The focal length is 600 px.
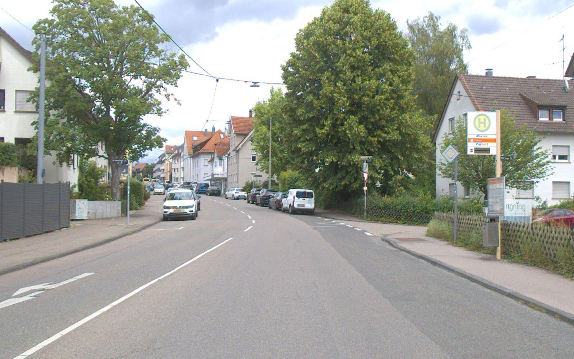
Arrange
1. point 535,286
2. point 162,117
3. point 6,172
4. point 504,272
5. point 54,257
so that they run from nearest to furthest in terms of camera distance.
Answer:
1. point 535,286
2. point 504,272
3. point 54,257
4. point 6,172
5. point 162,117

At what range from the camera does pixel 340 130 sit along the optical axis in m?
41.9

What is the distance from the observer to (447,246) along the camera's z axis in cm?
1755

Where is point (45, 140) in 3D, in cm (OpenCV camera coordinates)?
(-1457, -222, 3673)

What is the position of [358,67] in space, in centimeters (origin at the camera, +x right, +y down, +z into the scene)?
(522, -781, 4379)

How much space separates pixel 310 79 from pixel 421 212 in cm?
1235

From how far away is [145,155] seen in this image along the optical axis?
36113 millimetres

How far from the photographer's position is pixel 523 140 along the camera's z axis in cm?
3906

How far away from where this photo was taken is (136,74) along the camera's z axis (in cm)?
3530

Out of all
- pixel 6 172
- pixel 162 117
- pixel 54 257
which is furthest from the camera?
pixel 162 117

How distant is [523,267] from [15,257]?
1234 cm

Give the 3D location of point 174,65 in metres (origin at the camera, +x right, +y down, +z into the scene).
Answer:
(-6.44, -6.20, 34.63)

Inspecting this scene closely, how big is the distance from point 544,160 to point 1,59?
129 feet

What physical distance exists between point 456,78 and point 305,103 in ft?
50.7

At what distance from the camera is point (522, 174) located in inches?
1531

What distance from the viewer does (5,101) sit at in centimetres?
3640

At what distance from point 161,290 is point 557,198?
44.1 m

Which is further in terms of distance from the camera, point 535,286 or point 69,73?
point 69,73

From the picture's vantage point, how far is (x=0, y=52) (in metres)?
36.1

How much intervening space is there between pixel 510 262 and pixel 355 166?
96.4 feet

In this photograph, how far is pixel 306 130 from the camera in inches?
1736

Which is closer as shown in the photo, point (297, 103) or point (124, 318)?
point (124, 318)

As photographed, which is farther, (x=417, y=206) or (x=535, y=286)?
(x=417, y=206)
